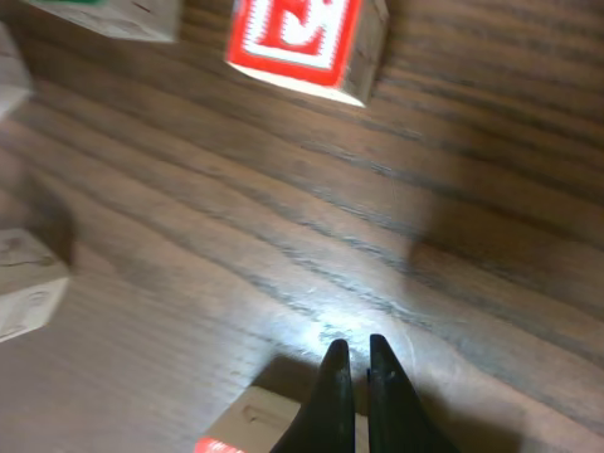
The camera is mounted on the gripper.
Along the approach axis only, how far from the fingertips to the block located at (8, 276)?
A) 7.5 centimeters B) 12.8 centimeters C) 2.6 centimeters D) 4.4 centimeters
D
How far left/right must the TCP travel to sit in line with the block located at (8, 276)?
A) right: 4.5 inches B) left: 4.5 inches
B
